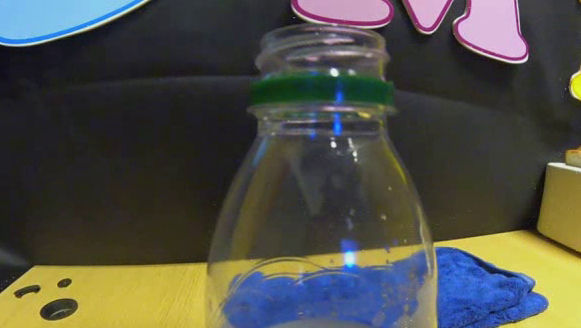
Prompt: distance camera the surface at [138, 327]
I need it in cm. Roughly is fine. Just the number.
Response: 24

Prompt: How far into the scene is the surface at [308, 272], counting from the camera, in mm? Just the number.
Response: 66

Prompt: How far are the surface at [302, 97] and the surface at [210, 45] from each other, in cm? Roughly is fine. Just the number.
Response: 29

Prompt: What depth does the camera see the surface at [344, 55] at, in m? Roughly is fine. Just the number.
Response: 0.07

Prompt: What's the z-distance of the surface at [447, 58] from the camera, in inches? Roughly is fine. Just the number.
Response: 14

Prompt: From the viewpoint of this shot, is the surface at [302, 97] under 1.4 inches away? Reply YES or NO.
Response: NO

